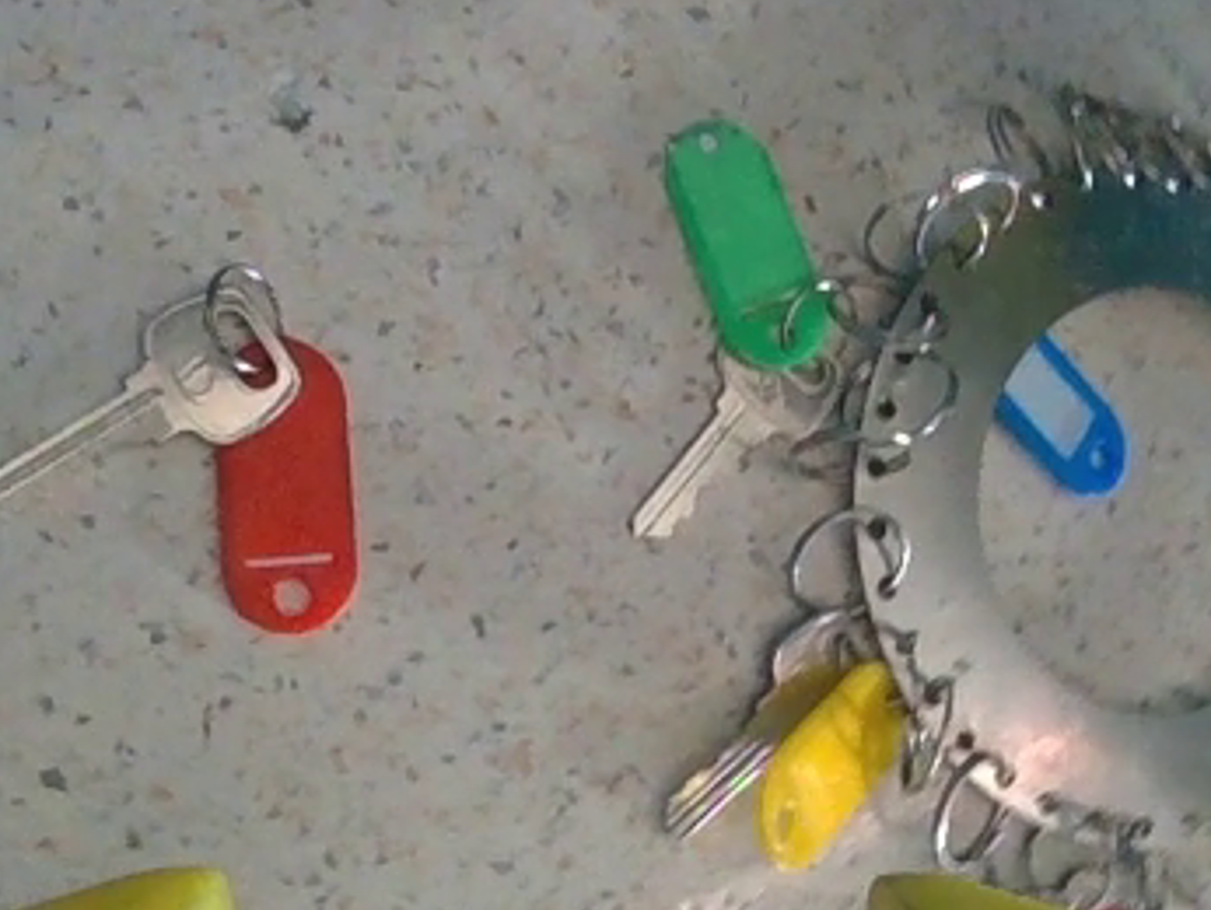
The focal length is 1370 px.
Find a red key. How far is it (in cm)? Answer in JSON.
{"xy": [285, 477], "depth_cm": 22.5}
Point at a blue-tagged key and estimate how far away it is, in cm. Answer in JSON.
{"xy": [1055, 407], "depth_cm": 27.6}
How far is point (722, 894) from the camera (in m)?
0.247
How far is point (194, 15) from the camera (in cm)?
23.0
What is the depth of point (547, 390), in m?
0.244
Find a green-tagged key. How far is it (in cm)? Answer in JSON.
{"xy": [726, 194], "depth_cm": 25.5}
